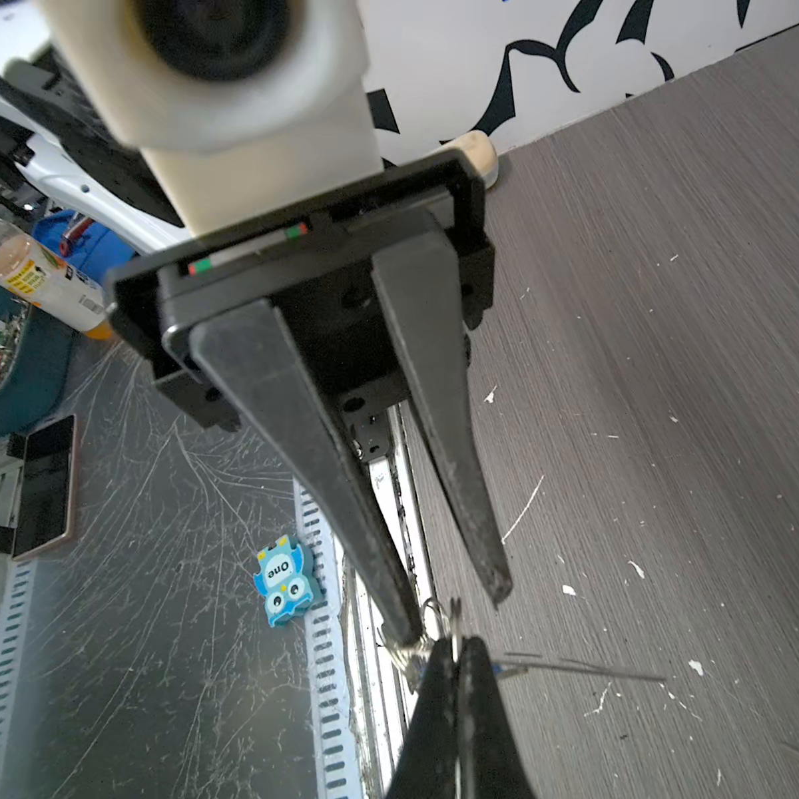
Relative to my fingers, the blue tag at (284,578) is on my left.
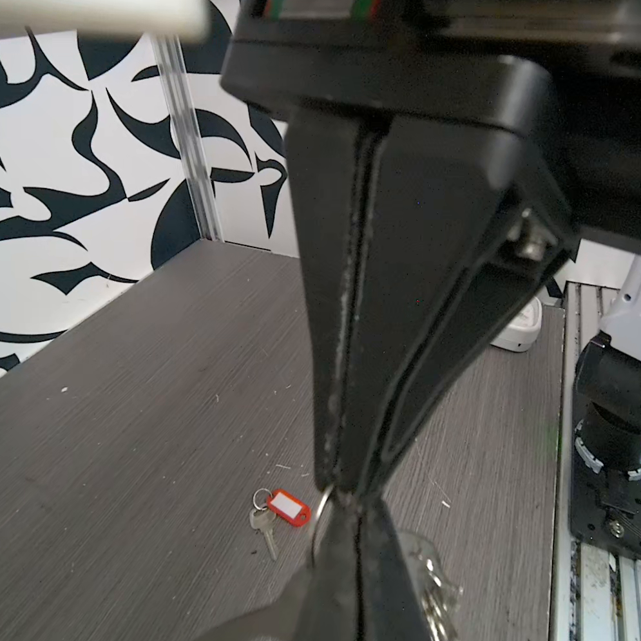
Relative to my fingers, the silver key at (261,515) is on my left.
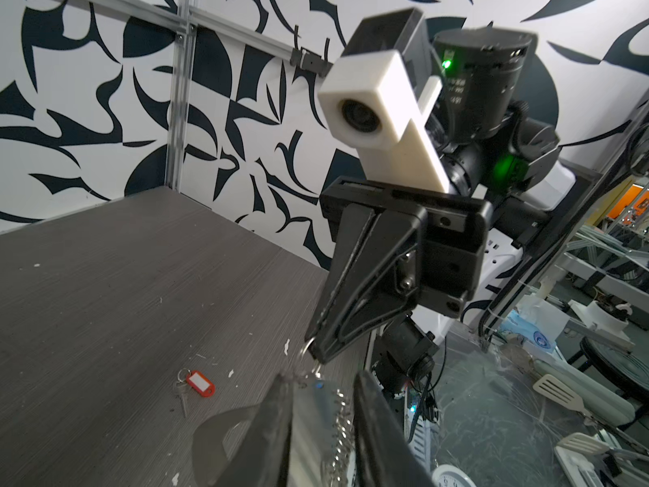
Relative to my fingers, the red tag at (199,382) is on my left.
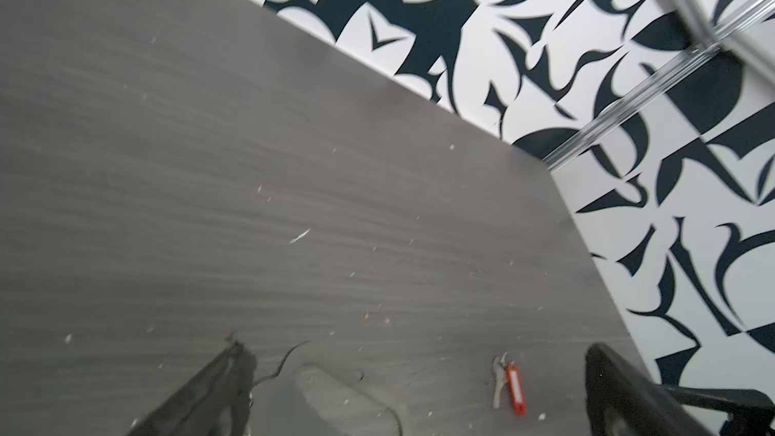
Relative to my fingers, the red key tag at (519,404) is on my right.
